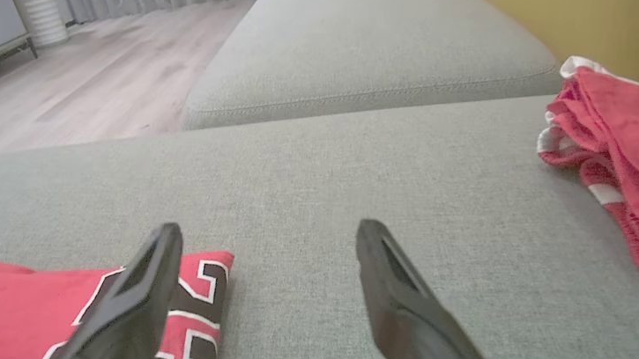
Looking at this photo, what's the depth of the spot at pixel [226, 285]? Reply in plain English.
Relative to the camera, the spot at pixel [226, 285] sits at a depth of 9.3 inches.
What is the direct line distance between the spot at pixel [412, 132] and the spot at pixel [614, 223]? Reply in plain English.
The distance separating the spot at pixel [412, 132] and the spot at pixel [614, 223] is roughly 6.4 inches.
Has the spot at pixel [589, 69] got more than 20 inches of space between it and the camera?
No
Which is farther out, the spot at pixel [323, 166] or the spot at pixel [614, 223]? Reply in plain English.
Between the spot at pixel [614, 223] and the spot at pixel [323, 166], the one that lies farther from the camera is the spot at pixel [323, 166].
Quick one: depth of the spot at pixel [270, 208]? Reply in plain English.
Along the camera's viewing axis, the spot at pixel [270, 208] is 11.5 inches out.
